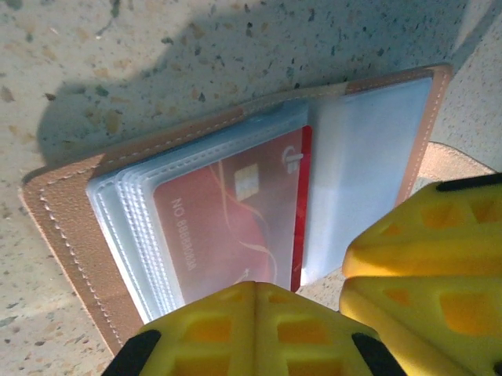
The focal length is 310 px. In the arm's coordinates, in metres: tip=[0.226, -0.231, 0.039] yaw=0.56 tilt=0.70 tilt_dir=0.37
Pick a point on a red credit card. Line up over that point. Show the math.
Red credit card: pixel (227, 227)
Where the gripper would land: (226, 269)
Error right in the picture: about 0.003 m
Error up in the picture: about 0.017 m
Picture right, in the arm's axes = (cos(yaw), sin(yaw)) = (cos(0.56), sin(0.56)) = (0.847, 0.531)
Picture up, in the arm's axes = (-sin(yaw), cos(yaw)) = (-0.531, 0.847)
Move = error right * picture right + error up * picture up = 0.003 * (0.847, 0.531) + 0.017 * (-0.531, 0.847) = (-0.006, 0.016) m
New position = tip + move = (0.226, -0.231) + (-0.006, 0.016) = (0.220, -0.215) m
Distance to move = sqrt((-0.006)^2 + 0.016^2) = 0.017 m
Lined up before the move (within 0.02 m)? 0.017 < 0.02, so yes
